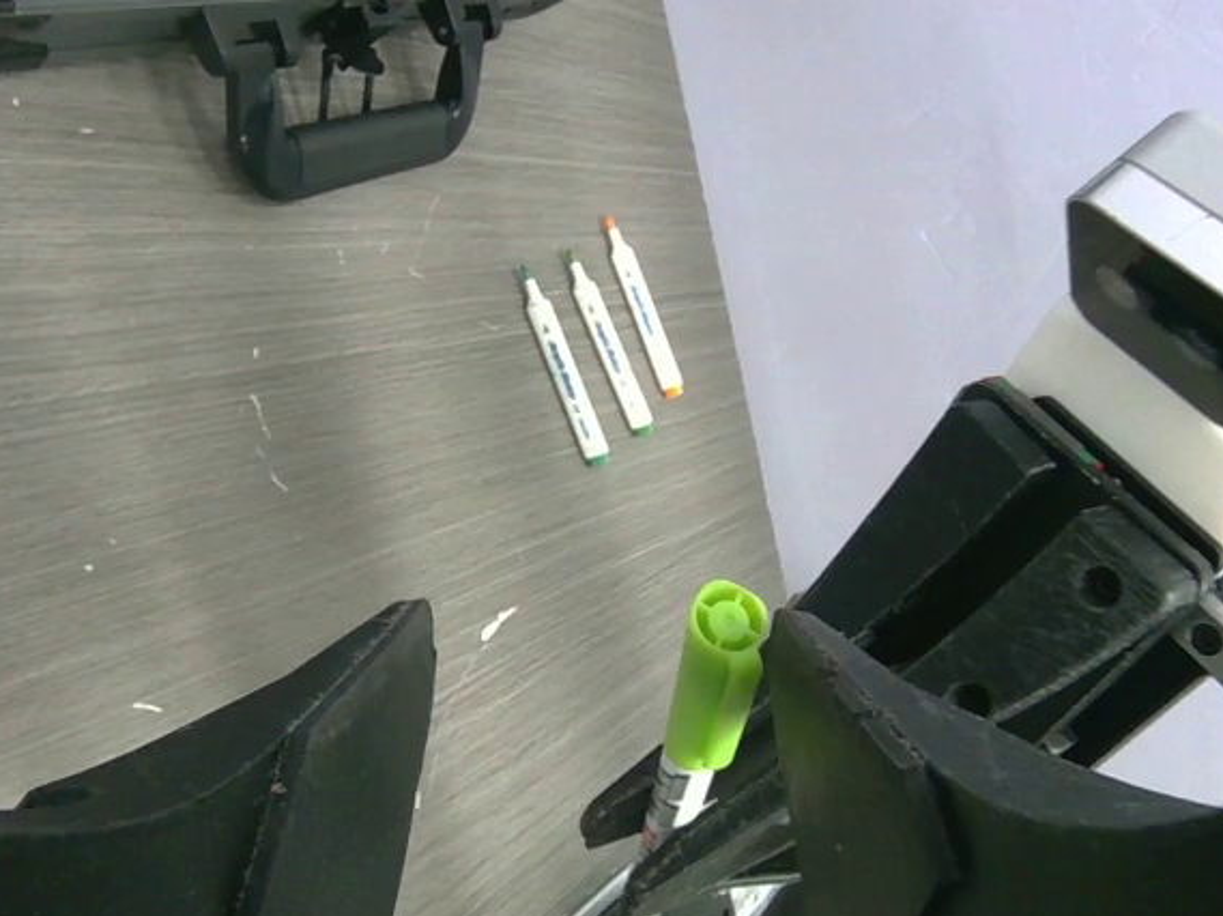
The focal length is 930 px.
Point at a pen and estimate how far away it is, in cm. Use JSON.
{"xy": [725, 628], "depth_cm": 13.9}
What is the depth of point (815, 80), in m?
0.611
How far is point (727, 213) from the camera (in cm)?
66.4
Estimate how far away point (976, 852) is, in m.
0.065
